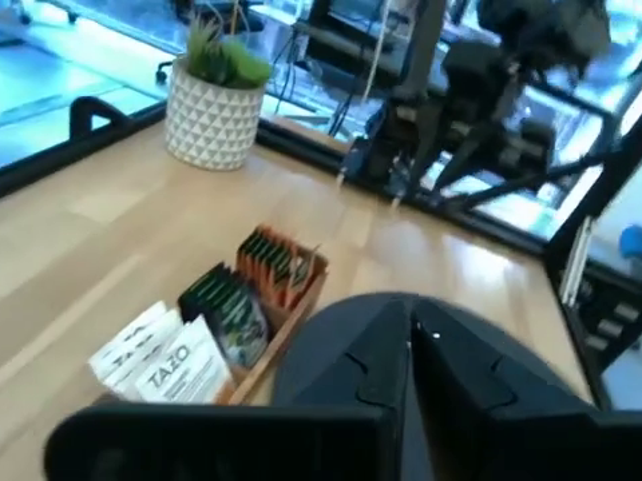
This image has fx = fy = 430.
Query: From where this photo was taken, how far away is the point at <637, 155> (centimeters)?
Result: 64.1cm.
Query: Please determine whether the point at <2, 235> is closer to the camera than the point at <139, 207>. Reply YES or NO.
Result: YES.
Query: Say the depth of the point at <3, 416>. (Unit: centimeters)
Result: 31.3cm.
Query: How far is the point at <213, 202> beyond the point at <357, 381> as seen from the camera (centimeters)?
Result: 53.7cm.
Query: How much distance lies between the point at <139, 207> and the point at <357, 381>, point to point (centimeters)?
Result: 53.2cm.
Query: I want to know how far the point at <454, 365> is from the camera. (Unit: centimeters)
Result: 6.9cm.
Query: What's the 3D distance the point at <213, 202> to the point at <637, 155> (centimeters)?
Result: 65.2cm.
